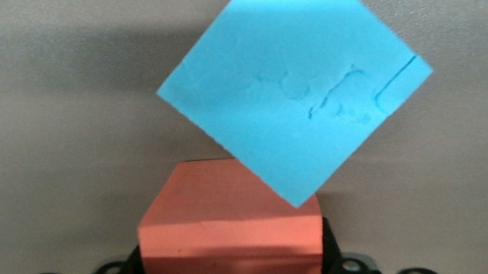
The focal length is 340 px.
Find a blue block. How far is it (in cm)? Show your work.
Location: (295, 73)
Edges: (223, 145), (360, 2)
Size in the image = sqrt((360 - 223)**2 + (145 - 2)**2) = 198 px
Physical size ~ 5.9 cm
Depth = focal length * physical size / size in the image = 340 * 5.9 / 198 = 10.1 cm
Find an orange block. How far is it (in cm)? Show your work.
Location: (229, 249)
Edges: (139, 237), (321, 237)
Size in the image = 321 - 139 = 182 px
Physical size ~ 6.1 cm
Depth = focal length * physical size / size in the image = 340 * 6.1 / 182 = 11.4 cm
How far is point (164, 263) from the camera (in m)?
0.12
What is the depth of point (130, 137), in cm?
16.8
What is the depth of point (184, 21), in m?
0.15
